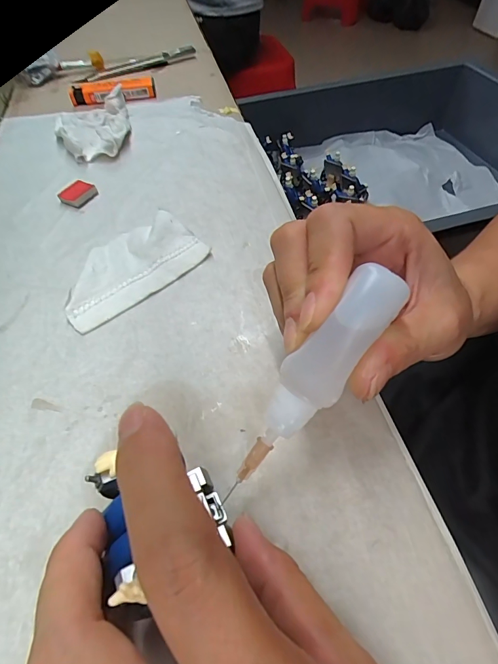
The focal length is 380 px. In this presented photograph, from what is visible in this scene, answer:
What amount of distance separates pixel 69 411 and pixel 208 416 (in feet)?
0.213

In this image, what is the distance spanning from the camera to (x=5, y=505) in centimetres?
15.2

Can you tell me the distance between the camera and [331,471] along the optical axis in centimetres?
15.5

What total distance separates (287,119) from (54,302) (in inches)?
25.16

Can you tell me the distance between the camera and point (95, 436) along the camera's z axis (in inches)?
6.61

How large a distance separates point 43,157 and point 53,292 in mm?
159

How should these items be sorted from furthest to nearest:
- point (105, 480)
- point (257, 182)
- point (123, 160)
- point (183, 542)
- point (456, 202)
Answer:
point (456, 202) > point (123, 160) > point (257, 182) > point (105, 480) > point (183, 542)

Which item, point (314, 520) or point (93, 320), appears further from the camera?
point (93, 320)

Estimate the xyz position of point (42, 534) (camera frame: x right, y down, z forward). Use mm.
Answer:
(-79, 78, 146)

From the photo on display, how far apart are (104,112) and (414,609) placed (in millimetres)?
400

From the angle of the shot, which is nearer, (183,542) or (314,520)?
(183,542)

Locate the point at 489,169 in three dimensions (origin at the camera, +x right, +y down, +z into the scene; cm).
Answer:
(43.0, -29.0, 67.9)

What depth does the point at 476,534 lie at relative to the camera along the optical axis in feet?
0.766

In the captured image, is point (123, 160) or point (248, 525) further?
point (123, 160)

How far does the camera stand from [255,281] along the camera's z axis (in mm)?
223

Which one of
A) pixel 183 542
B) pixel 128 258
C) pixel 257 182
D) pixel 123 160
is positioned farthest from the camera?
pixel 123 160

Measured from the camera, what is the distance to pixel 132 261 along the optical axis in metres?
0.230

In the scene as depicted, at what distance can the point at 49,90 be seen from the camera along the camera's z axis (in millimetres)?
386

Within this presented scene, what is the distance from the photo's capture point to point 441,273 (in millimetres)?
154

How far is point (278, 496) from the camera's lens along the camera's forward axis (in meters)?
0.151

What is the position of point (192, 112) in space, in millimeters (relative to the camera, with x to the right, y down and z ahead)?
(-51, -202, 349)

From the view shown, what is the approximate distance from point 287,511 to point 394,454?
0.051m
